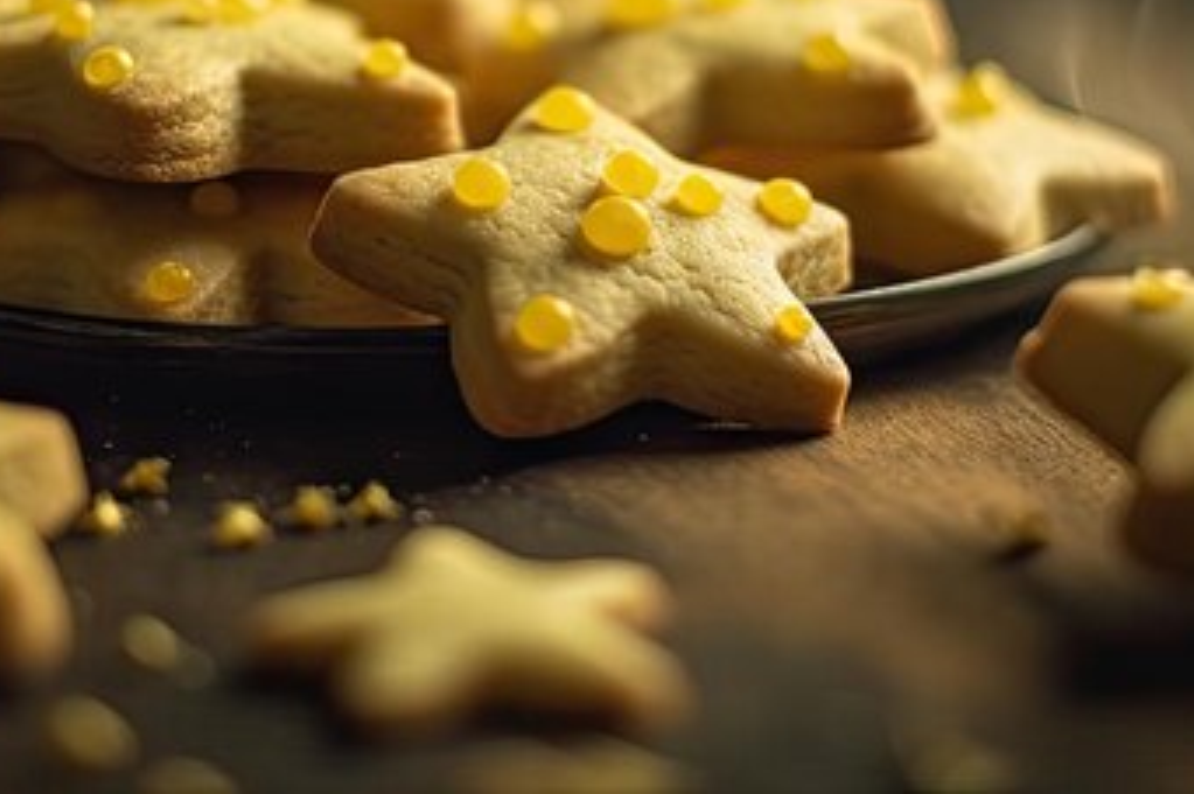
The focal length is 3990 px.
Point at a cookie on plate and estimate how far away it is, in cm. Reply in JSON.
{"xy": [604, 271], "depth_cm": 41.3}
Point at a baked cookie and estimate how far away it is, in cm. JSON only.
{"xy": [173, 82], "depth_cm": 43.0}
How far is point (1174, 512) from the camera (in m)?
0.38
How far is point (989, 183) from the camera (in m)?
0.46
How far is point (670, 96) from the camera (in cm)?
45.8
